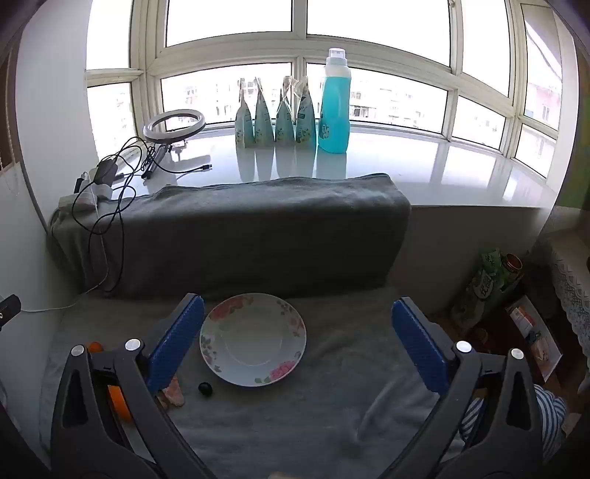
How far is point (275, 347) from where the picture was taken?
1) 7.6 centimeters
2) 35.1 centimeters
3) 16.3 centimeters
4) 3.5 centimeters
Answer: 2) 35.1 centimeters
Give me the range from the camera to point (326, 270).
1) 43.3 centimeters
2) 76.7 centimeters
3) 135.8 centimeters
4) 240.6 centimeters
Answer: 1) 43.3 centimeters
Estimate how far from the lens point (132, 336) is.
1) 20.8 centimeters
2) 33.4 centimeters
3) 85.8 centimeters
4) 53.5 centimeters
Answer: 2) 33.4 centimeters
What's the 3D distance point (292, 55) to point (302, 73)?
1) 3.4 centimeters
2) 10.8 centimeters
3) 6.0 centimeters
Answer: 2) 10.8 centimeters
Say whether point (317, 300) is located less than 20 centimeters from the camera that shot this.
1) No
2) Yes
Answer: 1) No
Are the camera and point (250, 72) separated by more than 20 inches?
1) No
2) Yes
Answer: 2) Yes
